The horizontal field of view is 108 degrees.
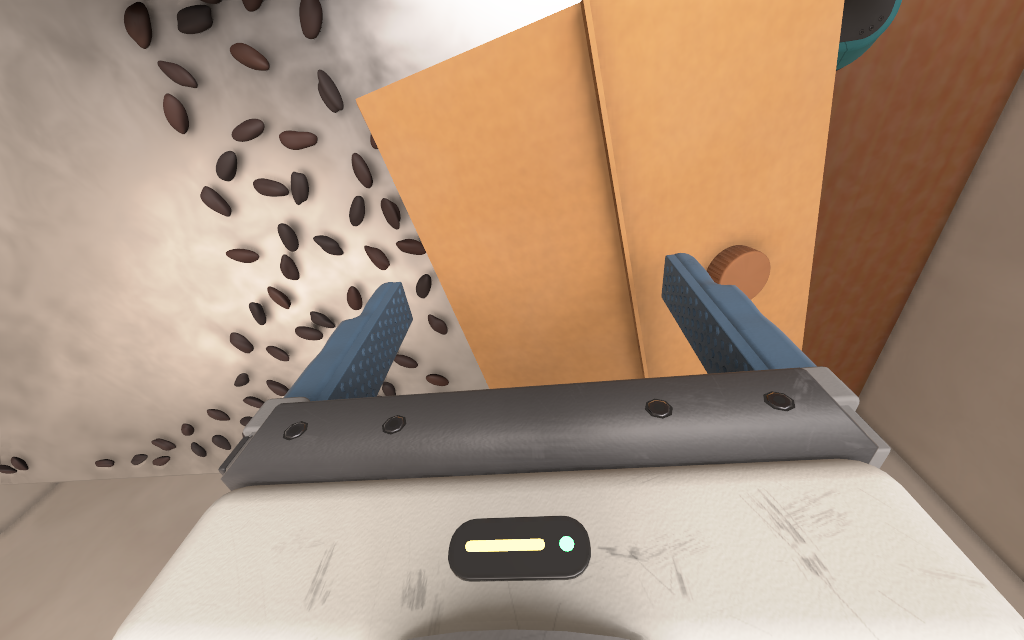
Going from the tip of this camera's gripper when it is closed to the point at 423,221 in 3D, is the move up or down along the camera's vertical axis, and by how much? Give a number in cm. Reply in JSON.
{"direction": "up", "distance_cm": 4.3}

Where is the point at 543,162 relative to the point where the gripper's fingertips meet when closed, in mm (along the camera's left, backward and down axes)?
(-6, -13, -60)

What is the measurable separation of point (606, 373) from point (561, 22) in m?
0.183

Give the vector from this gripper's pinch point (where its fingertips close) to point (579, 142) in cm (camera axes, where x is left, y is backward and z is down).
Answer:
(-2.2, -0.3, -6.5)

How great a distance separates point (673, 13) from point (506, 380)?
21.8 centimetres

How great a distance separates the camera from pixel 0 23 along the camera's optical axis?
32.1 centimetres

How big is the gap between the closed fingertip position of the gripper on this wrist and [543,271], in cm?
5.1

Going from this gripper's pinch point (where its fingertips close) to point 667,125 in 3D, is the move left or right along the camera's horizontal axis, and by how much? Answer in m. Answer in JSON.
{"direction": "right", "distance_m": 0.060}

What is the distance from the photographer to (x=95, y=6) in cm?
31.3

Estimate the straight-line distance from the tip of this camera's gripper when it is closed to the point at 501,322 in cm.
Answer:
8.2

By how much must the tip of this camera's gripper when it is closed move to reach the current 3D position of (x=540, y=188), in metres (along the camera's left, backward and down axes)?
(-0.006, -0.021, -0.051)

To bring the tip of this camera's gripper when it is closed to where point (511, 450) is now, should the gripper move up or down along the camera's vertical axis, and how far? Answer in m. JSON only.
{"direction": "down", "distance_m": 0.036}

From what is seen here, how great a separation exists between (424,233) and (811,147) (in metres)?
0.205

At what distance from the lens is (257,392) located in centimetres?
55.1

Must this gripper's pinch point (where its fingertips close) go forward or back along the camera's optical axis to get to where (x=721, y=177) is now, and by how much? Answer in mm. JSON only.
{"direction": "forward", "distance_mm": 20}

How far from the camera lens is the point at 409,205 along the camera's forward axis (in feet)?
0.692

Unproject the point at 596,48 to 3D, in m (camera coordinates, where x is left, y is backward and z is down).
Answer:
(-0.031, -0.139, -0.101)

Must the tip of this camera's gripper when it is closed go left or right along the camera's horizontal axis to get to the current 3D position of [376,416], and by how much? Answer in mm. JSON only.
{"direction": "left", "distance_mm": 36}

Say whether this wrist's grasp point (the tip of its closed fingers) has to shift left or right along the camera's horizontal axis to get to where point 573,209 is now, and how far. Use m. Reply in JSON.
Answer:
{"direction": "right", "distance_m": 0.022}

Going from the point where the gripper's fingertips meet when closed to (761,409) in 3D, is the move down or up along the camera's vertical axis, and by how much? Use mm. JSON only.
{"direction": "down", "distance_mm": 29}
